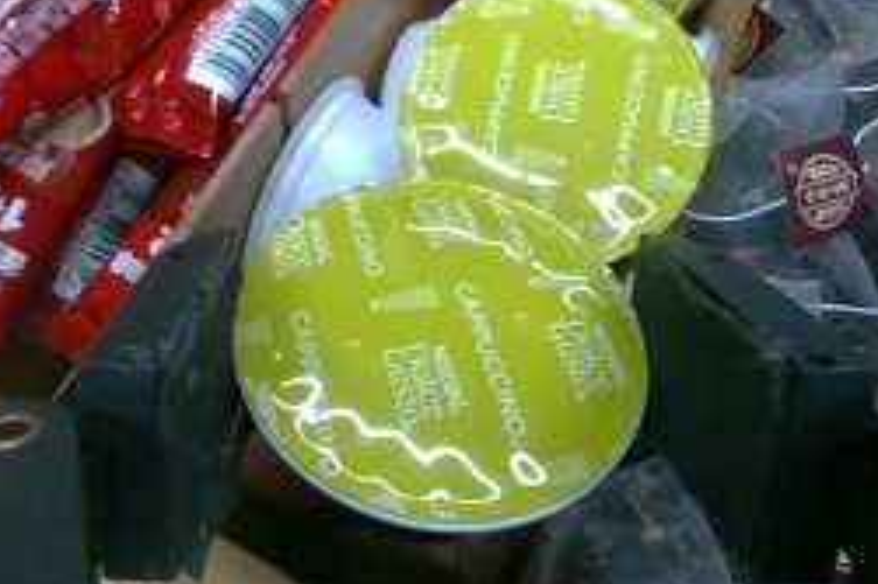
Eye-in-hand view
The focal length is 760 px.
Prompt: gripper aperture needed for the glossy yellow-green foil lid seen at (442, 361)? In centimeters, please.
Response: 4.4cm

